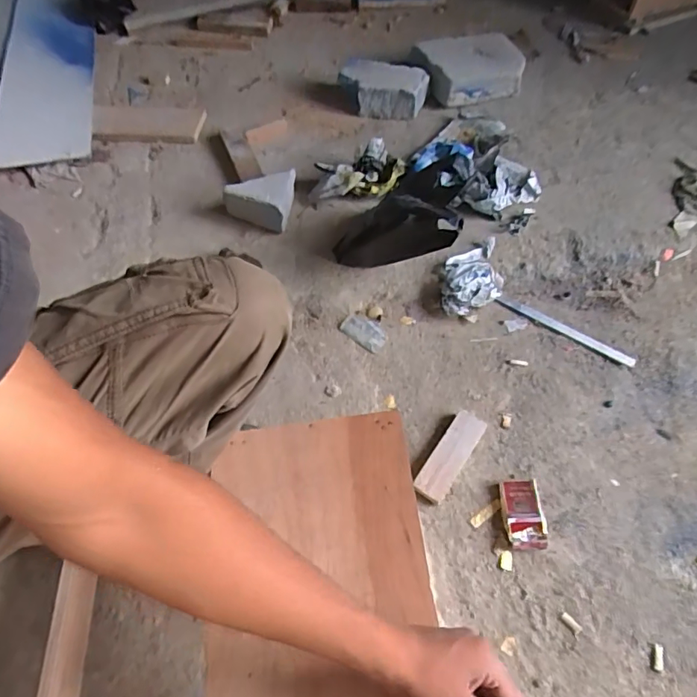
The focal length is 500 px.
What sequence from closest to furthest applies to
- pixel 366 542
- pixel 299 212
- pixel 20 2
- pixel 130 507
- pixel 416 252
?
pixel 130 507, pixel 366 542, pixel 416 252, pixel 299 212, pixel 20 2

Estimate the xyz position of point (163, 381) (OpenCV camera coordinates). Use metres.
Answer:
(-0.145, 0.026, 0.397)

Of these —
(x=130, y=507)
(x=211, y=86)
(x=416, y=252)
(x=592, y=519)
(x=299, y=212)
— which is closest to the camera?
(x=130, y=507)

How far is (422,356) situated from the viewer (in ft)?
2.964

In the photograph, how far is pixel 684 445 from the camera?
798mm

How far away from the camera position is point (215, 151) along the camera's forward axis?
1130mm

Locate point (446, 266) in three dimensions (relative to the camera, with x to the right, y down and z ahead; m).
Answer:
(0.188, -0.158, 0.958)

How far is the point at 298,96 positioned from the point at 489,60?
1.598 feet

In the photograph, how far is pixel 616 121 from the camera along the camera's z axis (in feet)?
4.038

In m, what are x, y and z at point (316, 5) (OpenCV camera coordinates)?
(-0.102, -1.083, 1.579)

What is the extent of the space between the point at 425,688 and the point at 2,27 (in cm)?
185.3

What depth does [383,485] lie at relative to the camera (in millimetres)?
553

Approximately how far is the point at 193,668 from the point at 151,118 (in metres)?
1.135

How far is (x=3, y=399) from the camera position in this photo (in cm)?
22.0

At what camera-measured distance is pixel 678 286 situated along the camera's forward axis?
3.205ft

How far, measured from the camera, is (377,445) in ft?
1.901

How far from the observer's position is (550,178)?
110.8 cm

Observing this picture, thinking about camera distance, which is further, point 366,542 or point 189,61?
point 189,61

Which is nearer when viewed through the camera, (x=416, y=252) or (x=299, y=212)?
(x=416, y=252)

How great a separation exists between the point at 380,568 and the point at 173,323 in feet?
1.068

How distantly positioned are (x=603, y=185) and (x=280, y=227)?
71.3 cm

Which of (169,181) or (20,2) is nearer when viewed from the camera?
(169,181)

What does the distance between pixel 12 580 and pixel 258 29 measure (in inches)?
56.85
